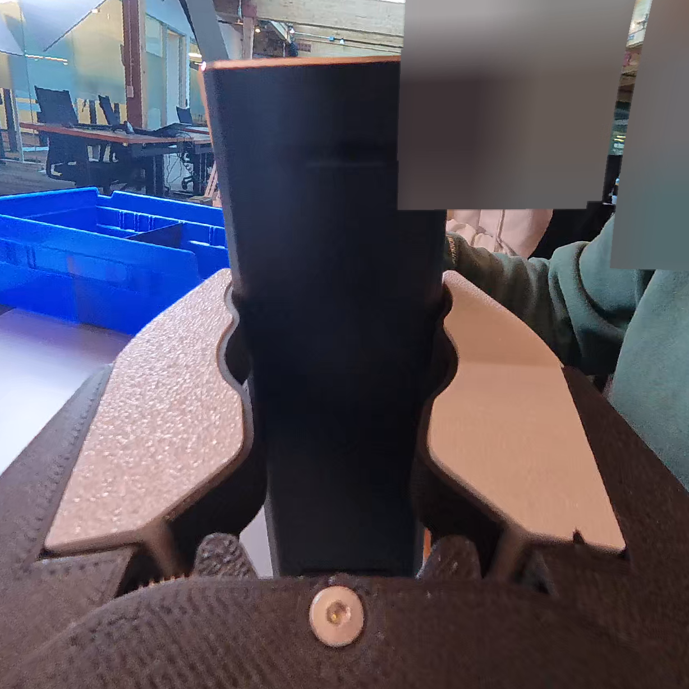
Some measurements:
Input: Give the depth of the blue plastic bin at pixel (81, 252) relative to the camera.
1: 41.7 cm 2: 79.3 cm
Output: 1
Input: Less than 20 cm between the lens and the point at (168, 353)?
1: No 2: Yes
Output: 2
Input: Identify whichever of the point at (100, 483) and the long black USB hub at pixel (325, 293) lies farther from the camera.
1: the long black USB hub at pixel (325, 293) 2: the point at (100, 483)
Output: 1
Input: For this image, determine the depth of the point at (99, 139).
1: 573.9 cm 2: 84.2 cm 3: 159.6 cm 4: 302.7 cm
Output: 4
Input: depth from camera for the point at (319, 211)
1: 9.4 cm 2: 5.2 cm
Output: 1
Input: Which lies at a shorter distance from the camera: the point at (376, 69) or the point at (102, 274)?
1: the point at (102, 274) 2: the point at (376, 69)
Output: 2
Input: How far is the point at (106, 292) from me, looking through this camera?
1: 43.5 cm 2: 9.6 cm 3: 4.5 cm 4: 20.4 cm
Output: 1
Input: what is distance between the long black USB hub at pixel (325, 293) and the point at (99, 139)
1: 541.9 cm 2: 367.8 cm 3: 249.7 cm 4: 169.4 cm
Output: 2
